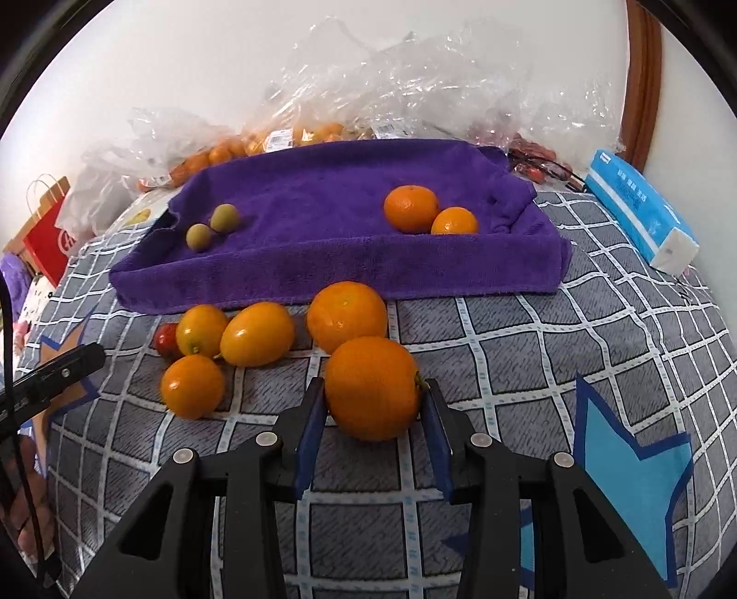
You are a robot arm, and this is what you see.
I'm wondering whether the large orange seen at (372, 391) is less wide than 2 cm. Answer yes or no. no
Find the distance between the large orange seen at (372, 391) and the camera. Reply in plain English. Around 9.4 cm.
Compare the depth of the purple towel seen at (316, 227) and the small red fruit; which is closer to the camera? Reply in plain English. Going with the small red fruit.
